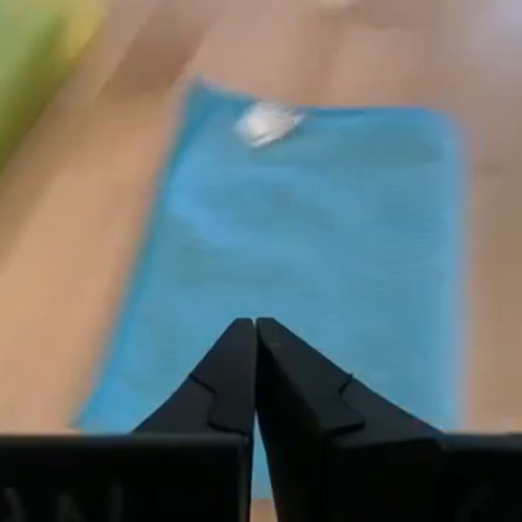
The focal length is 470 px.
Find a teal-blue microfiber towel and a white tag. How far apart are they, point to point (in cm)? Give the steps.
Teal-blue microfiber towel: pixel (306, 234), depth ≈ 23.6 cm
White tag: pixel (267, 122), depth ≈ 27.5 cm
Difference across the image ≈ 7.0 cm
Depth difference = 27.5 - 23.6 = 3.9 cm
Straight-line distance = sqrt(difference across the image^2 + depth difference^2) = sqrt(7.0^2 + 3.9^2) = 8.0 cm
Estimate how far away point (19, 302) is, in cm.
23.7
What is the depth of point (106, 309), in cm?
23.0
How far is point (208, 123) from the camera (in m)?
0.281
